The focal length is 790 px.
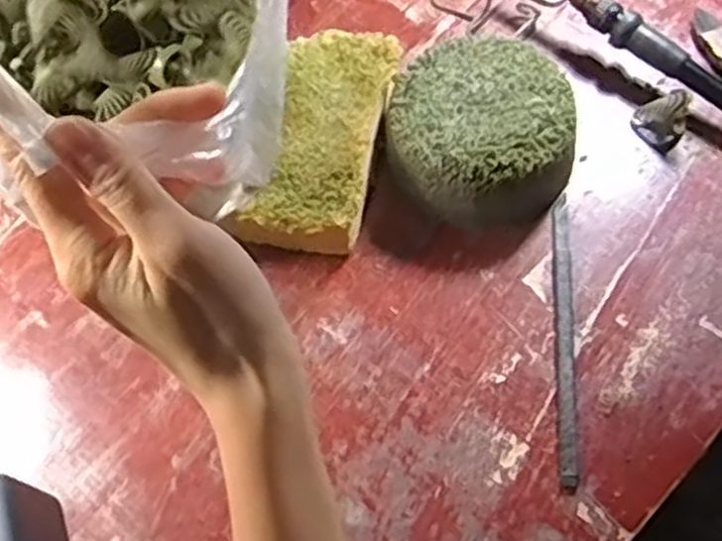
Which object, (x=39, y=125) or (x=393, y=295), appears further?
(x=393, y=295)

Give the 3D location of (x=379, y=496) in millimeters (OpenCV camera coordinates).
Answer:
(9, 112, 388)

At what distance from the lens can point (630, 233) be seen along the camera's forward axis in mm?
442

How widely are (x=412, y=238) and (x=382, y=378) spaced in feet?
0.278

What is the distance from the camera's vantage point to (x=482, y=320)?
0.426 m

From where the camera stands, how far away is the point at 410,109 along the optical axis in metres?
0.439

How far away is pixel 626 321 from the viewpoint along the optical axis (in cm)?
42.0

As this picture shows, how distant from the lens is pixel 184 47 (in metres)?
0.402

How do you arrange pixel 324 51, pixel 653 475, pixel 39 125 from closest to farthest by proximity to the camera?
pixel 39 125 → pixel 653 475 → pixel 324 51

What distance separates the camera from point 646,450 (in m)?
0.389

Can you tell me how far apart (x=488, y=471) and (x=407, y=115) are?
195 mm

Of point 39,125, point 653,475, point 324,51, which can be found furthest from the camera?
point 324,51

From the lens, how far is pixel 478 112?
43.1cm

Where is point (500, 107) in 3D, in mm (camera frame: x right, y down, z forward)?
(77, -90, 431)

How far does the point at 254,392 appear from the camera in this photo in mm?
263

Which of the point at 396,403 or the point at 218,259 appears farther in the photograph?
the point at 396,403

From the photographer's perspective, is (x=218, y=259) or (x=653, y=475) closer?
(x=218, y=259)

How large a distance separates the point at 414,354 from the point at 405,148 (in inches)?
4.44

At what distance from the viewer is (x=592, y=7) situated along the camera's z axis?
1.561 feet

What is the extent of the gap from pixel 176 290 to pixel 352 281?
0.651ft

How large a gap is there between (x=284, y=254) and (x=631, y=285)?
7.64 inches

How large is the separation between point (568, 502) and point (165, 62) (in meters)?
0.294

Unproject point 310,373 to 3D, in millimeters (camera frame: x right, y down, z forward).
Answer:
(-27, 55, 420)
